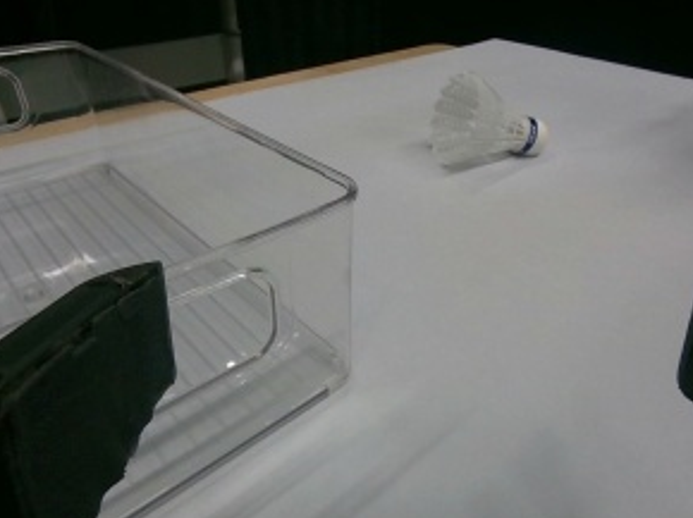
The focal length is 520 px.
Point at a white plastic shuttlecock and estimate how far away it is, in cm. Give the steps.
Location: (476, 132)
Edges: (481, 80), (492, 158)
Size in the image = √((492 - 481)² + (158 - 80)²) = 79 px
Actual size ≈ 5.2 cm
Distance = focal length · actual size / size in the image = 520 · 5.2 / 79 = 34.2 cm
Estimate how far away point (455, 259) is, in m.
0.26
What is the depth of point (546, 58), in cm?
61.8
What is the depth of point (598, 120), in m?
0.45
